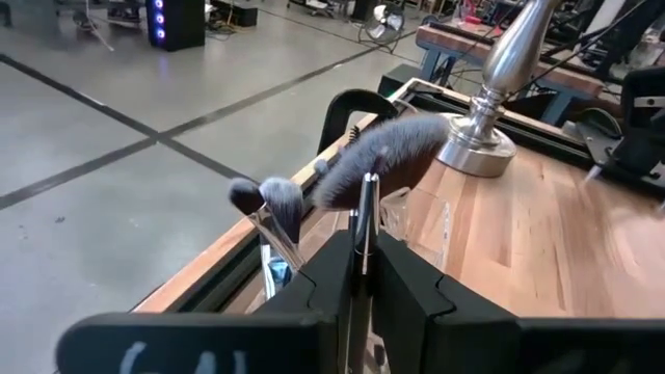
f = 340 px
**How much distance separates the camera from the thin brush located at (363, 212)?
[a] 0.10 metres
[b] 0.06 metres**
[a]

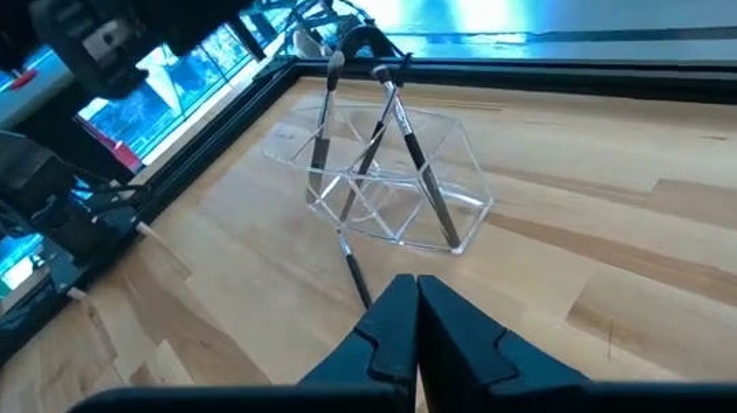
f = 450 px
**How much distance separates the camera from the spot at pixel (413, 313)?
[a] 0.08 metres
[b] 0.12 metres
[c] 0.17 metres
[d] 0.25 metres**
[a]

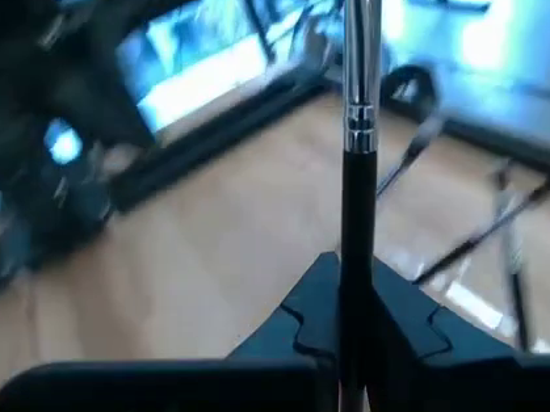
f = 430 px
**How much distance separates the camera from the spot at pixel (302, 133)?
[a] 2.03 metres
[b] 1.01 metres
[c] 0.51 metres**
[c]

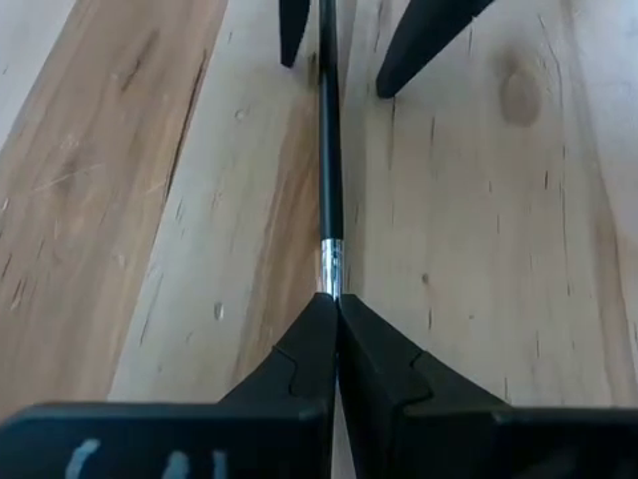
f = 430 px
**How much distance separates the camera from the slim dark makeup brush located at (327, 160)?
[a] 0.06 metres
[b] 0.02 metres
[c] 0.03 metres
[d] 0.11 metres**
[d]

